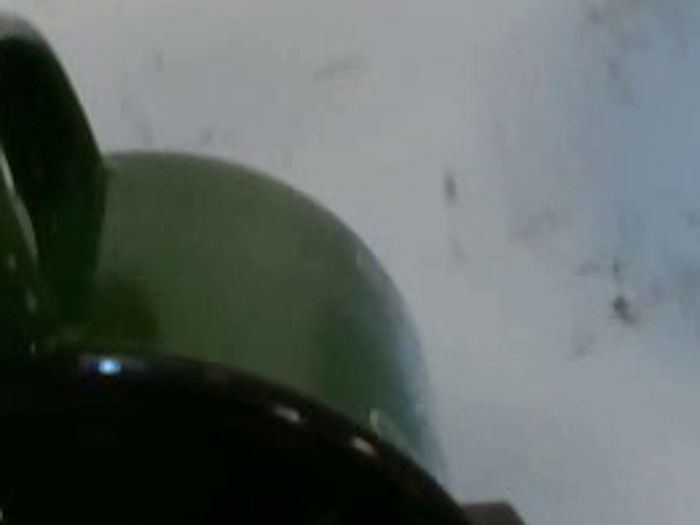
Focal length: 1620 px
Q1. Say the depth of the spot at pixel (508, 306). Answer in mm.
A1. 296 millimetres

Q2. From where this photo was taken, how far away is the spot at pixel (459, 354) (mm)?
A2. 296 millimetres

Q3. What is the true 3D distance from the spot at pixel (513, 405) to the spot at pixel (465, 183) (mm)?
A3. 42 millimetres

